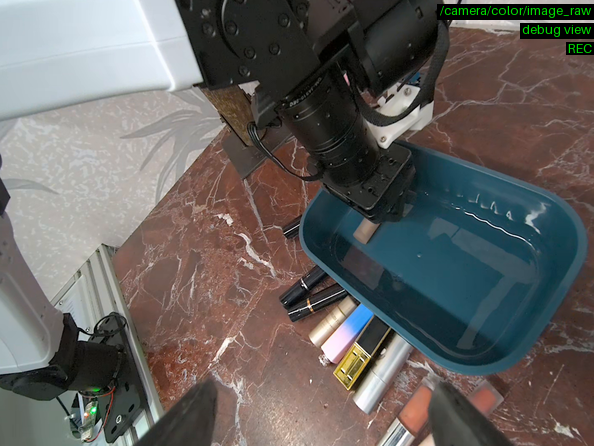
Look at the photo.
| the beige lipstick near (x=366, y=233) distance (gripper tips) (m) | 0.271 |
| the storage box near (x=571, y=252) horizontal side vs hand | right |
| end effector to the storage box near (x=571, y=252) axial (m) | 0.131 |
